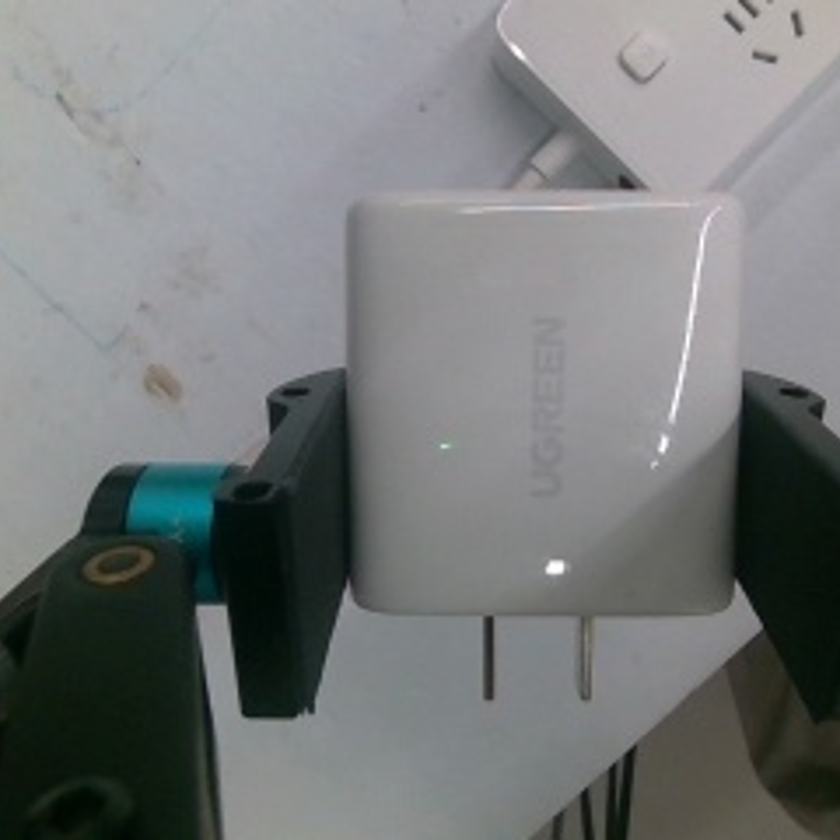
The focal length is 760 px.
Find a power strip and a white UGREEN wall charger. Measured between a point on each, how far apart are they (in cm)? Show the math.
Power strip: pixel (673, 78), depth ~ 23.5 cm
White UGREEN wall charger: pixel (544, 369), depth ~ 9.3 cm
Gap across the image ~ 11.3 cm
Depth gap = 23.5 - 9.3 = 14.2 cm
Straight-line distance = sqrt(gap across the image**2 + depth gap**2) = sqrt(11.3**2 + 14.2**2) = 18.1 cm
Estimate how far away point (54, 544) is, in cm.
28.8
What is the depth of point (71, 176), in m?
0.274
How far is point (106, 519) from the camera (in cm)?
8.2
